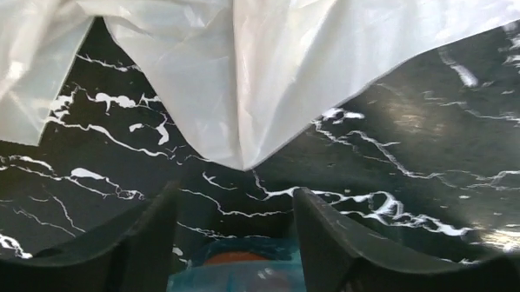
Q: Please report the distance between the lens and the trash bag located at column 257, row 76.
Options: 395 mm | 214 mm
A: 214 mm
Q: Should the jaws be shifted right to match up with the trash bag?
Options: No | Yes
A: Yes
